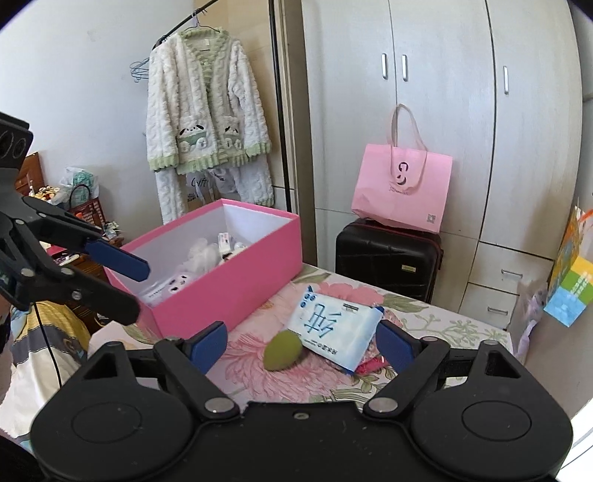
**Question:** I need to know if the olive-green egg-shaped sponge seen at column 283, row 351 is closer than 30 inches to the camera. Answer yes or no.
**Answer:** yes

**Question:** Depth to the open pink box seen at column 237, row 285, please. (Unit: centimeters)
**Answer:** 37.1 centimeters or so.

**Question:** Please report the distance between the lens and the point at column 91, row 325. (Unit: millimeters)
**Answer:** Approximately 1014 millimeters.

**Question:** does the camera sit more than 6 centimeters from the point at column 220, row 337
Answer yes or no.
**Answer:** yes

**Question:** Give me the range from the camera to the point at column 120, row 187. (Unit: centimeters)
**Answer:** Close to 137.0 centimeters.

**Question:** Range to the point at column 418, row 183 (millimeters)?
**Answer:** It's roughly 812 millimeters from the lens.

